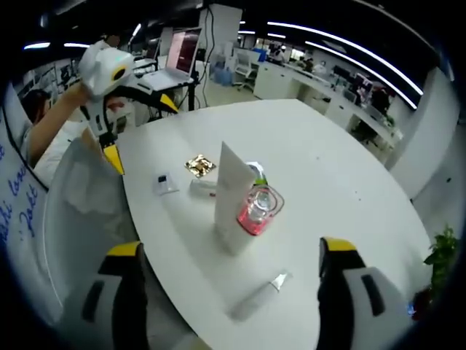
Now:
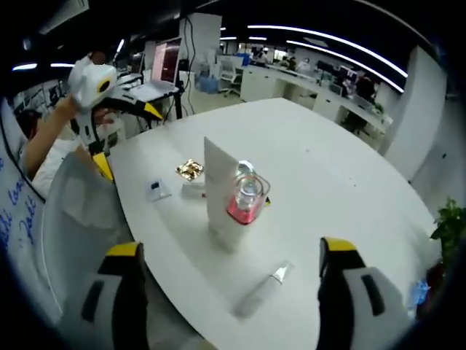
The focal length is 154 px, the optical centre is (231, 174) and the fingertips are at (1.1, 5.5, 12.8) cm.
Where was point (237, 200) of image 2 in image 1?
[248, 211]
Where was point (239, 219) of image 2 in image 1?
[248, 229]
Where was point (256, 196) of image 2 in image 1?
[269, 211]
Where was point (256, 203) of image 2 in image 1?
[268, 218]
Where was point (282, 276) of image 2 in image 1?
[280, 284]
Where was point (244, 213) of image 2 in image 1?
[254, 224]
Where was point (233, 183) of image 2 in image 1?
[247, 194]
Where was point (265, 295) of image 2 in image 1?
[262, 301]
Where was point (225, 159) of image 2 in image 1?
[243, 169]
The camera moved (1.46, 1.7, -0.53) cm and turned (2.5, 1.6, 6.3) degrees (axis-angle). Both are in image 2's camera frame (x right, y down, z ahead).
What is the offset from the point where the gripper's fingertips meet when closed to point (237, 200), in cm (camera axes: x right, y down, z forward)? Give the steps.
Same point in image 1: (248, 211)
Lens distortion: small
Corrected for the turn = (248, 211) rotated by (-2.5, -1.6, -6.3) degrees = (248, 216)
Shift in y = 216 - 200 = 16 px
Pixels from centre = 216 - 174 = 42 px
Depth = (focal length * move down - pixels from centre * move ahead) / shift = (154 * 1.7 - 42 * (-0.53)) / 16 = (261.8 - (-22.26)) / 16 = 284.06 / 16 = 17.8 cm
Right of the camera = (x - centre x) * depth / focal length = (237 - 231) * 17.8 / 154 = 0.7 cm
Down from the camera = (y - centre y) * depth / focal length = (200 - 174) * 17.8 / 154 = 3.0 cm
Offset = (right, down, depth) - fingertips = (0.7, 3.0, 17.8) - (1.1, 5.5, 12.8) = (-0.4, -2.5, 5.0) cm
Would closing now pinch that exact spot? no
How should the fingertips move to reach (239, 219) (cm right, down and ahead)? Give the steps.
Same point in image 1: (248, 229)
Lens distortion: too large to triangulate
Depth: about 17.5 cm
Right of the camera = (x - centre x) * depth / focal length = (239 - 231) * 17.5 / 154 = 0.9 cm
Down from the camera = (y - centre y) * depth / focal length = (219 - 174) * 17.5 / 154 = 5.1 cm
Offset = (right, down, depth) - fingertips = (0.9, 5.1, 17.5) - (1.1, 5.5, 12.8) = (-0.2, -0.4, 4.7) cm
Would closing now pinch that exact spot? no
